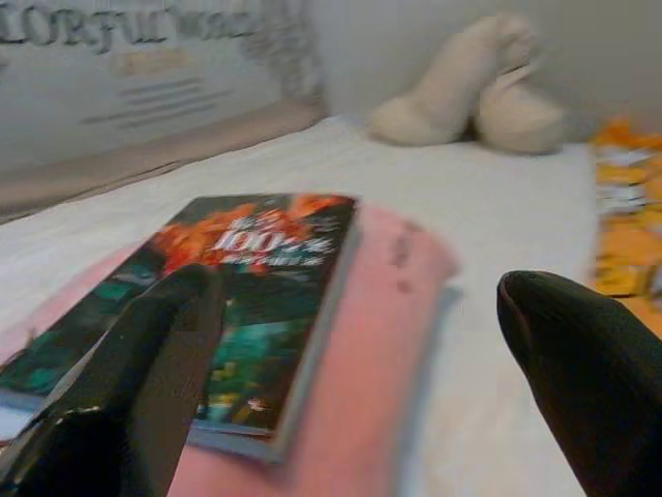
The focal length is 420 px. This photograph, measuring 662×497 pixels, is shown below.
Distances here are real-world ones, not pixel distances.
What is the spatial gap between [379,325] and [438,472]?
0.106 metres

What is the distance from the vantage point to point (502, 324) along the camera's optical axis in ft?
0.339

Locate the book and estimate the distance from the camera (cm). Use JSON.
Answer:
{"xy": [248, 301], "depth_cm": 22.8}

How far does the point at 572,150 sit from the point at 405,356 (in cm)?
87.2

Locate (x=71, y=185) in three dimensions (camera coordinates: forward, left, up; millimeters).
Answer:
(773, 477, 110)

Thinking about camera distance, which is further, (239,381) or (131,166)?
(131,166)

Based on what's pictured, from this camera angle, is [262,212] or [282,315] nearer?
[282,315]

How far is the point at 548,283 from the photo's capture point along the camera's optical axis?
86 mm

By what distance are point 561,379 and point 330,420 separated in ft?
0.452

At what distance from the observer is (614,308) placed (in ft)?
0.244

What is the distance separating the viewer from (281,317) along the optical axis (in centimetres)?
21.6

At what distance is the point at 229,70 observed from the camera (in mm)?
1003

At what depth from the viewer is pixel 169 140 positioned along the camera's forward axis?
0.901 meters

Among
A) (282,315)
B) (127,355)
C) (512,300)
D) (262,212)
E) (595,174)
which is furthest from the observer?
(595,174)

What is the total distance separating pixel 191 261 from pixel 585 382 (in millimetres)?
239

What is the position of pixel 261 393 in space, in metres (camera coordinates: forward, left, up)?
(0.178, 0.029, -0.063)

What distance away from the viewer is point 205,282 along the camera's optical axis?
0.301 ft

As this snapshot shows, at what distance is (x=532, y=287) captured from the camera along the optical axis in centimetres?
8.8
